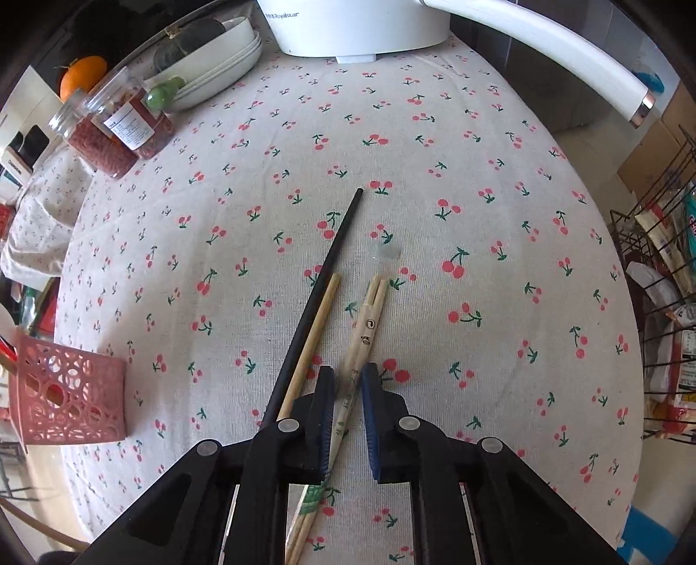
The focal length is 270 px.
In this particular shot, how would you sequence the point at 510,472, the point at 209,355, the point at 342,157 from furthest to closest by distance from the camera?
1. the point at 342,157
2. the point at 209,355
3. the point at 510,472

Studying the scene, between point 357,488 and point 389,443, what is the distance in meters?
0.06

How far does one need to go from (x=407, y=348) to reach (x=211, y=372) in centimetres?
11.2

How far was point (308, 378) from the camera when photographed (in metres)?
0.13

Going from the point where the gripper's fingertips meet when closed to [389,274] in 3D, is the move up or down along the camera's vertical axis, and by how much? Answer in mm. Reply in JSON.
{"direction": "up", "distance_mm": 53}

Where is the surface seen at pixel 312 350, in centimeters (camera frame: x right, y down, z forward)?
(-1.9, 2.2, 13.3)

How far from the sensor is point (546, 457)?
97mm

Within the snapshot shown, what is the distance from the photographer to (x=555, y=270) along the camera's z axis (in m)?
0.12

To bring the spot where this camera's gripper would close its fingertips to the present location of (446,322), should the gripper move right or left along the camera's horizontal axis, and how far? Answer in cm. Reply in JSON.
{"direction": "right", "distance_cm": 4.7}

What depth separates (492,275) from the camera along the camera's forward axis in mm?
129

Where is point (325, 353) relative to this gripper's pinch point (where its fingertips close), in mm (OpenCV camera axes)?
(-13, -13, 3)

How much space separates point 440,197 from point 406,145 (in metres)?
0.05

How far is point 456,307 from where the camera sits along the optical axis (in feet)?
0.42

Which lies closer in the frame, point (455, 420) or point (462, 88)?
point (455, 420)

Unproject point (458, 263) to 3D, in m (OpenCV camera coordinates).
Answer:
(0.058, -0.023, 0.134)

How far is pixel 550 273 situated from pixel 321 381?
0.451ft

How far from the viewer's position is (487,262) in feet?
0.43

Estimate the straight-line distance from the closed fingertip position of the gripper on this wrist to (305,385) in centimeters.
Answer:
2.4

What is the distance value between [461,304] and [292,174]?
136mm

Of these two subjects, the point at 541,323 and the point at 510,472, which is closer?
the point at 510,472

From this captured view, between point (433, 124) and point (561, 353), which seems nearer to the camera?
point (561, 353)

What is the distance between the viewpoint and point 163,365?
0.15 m

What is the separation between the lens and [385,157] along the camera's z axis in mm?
158

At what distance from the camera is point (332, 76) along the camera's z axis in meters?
0.19

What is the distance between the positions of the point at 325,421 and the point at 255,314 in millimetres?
82

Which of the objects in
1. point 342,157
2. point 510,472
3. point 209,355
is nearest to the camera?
point 510,472

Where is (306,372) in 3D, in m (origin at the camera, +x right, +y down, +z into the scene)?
(-0.022, 0.034, 0.131)
